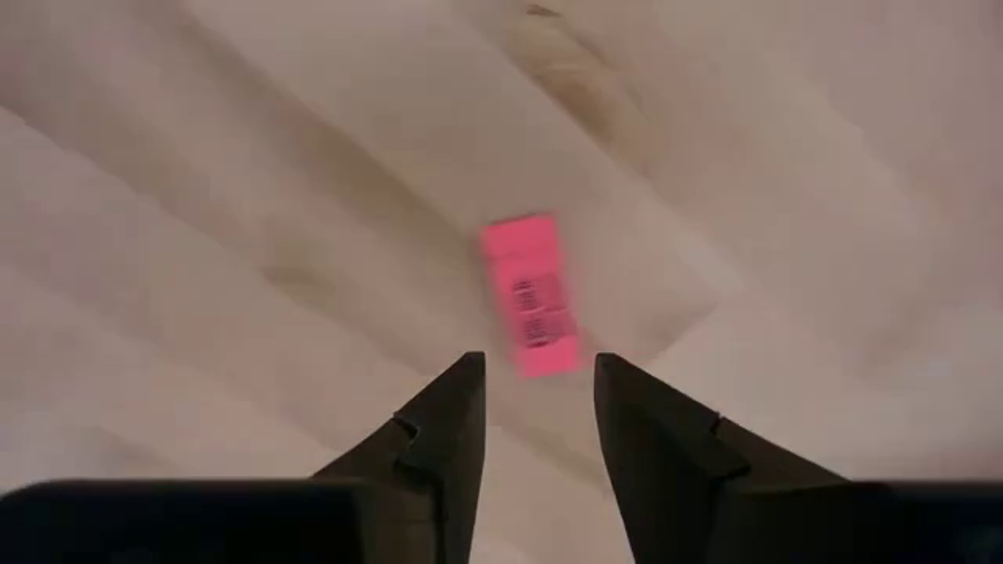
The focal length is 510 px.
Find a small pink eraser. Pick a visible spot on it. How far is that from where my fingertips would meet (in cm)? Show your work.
Where the fingertips would meet: at (546, 372), depth ≈ 10.9 cm
Small pink eraser: at (521, 240), depth ≈ 14.3 cm
Forward = object depth - fingertip depth = 14.3 - 10.9 = 3.4 cm
Right of the fingertips ≈ -0.4 cm
Down from the fingertips ≈ -3.1 cm
Straight-line distance = √(forward² + right² + down²) = √(3.4² + (-0.4)² + (-3.1)²) = 4.6 cm
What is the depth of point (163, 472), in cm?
18.9
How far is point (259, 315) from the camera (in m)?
0.157
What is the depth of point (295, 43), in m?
0.122
